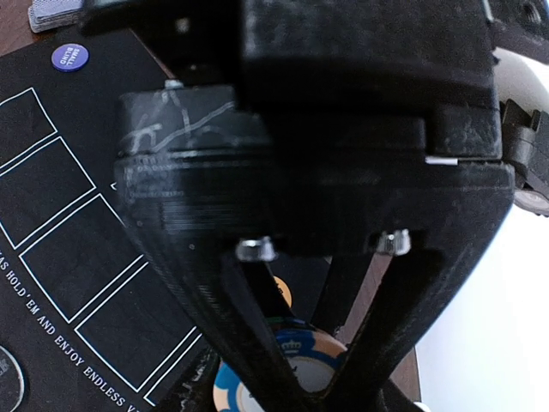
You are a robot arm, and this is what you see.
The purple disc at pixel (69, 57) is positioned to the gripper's left.
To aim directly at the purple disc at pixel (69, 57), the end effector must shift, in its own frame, up.
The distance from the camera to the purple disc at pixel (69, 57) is 25.3 cm.
